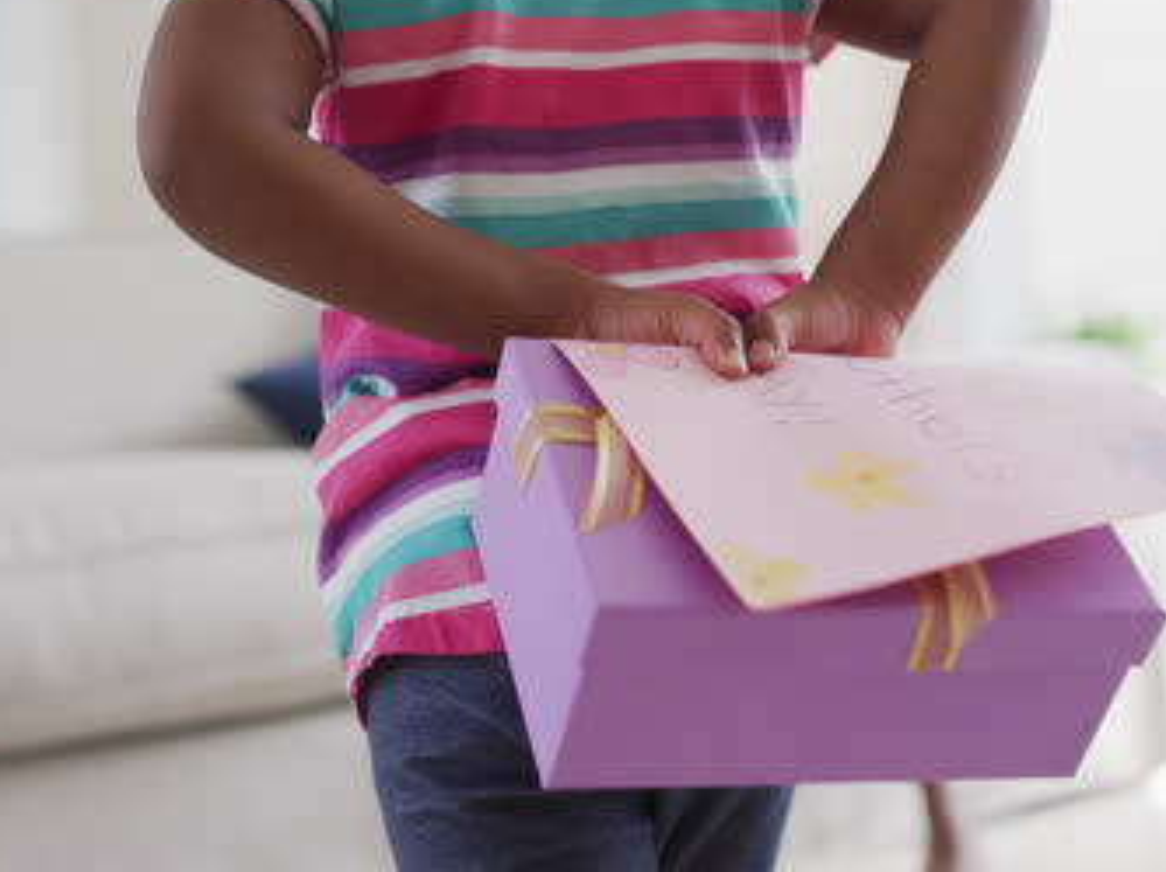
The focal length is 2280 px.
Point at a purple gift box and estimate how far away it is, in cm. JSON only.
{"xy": [786, 670], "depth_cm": 65.8}
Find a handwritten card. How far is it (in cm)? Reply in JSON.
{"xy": [901, 464], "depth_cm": 67.5}
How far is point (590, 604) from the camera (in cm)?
63.2
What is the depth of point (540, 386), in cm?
68.2
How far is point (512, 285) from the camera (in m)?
0.731
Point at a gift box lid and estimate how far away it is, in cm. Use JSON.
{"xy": [712, 621], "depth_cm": 63.6}
